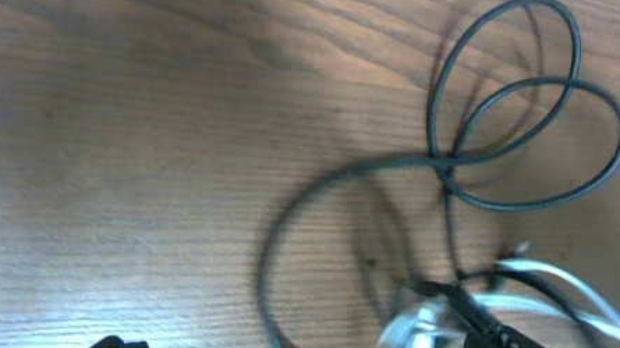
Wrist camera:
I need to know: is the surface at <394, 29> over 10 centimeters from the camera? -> yes
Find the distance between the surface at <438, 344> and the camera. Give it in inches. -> 9.8 inches
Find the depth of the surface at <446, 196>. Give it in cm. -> 26.0 centimeters
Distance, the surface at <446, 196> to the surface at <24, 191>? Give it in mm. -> 208 millimeters
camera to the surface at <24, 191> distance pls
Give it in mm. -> 169 millimeters
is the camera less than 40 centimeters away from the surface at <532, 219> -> yes
